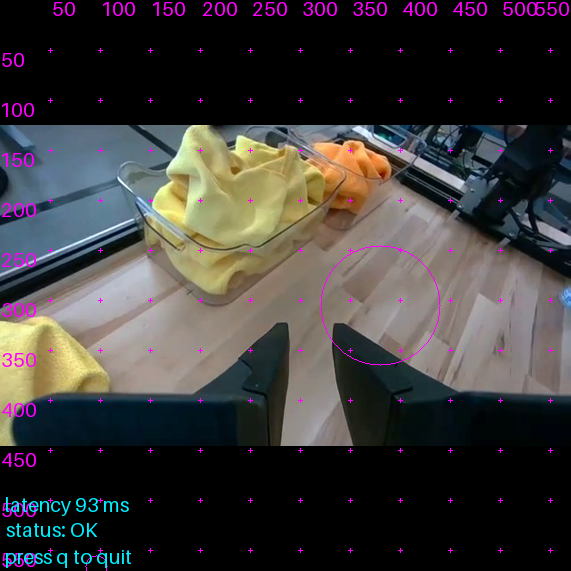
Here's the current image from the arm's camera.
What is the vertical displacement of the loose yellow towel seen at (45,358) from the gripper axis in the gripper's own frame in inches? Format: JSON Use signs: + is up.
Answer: {"up_in": -3}
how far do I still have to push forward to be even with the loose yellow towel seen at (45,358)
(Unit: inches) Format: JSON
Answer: {"value_in": 4}
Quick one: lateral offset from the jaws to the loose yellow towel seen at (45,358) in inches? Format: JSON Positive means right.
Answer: {"right_in": -8}
